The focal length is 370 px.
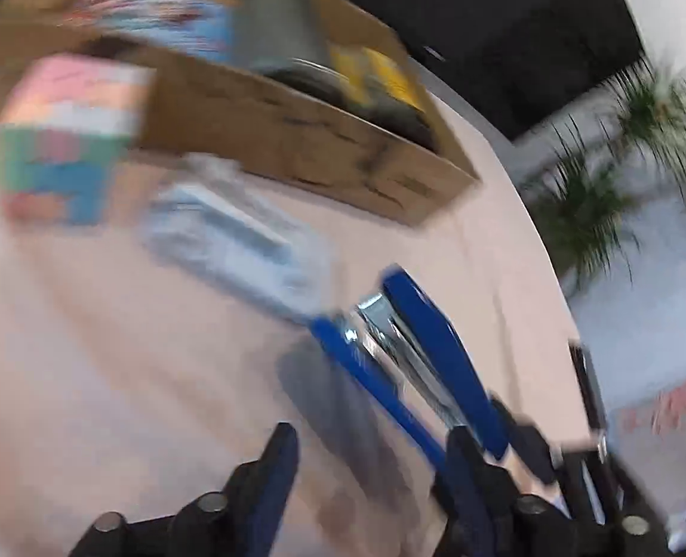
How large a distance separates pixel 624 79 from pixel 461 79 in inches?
24.05

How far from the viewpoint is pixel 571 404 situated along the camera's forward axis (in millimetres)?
455

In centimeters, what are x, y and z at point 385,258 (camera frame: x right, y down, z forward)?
(3.6, -1.7, 31.5)

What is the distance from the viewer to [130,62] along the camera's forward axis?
149mm

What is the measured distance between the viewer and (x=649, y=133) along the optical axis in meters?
0.852

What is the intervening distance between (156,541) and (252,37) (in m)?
0.300

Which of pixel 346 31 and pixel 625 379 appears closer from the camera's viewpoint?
pixel 346 31

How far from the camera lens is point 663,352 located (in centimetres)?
107.8

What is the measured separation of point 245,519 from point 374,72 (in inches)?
11.97

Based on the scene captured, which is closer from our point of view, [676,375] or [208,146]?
[208,146]

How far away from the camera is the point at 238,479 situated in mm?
82

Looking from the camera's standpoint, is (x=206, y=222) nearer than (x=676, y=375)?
Yes

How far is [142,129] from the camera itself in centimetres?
19.2

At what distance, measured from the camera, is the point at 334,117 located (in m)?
0.225

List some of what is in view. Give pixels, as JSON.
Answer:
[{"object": "clear plastic pack", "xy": [231, 239]}, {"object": "colourful cube", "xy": [64, 138]}, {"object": "cardboard box", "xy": [273, 120]}]

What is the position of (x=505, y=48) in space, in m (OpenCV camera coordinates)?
(0.436, -0.675, 0.823)

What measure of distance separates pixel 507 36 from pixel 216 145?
97.4 cm

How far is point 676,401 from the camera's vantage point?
1007mm
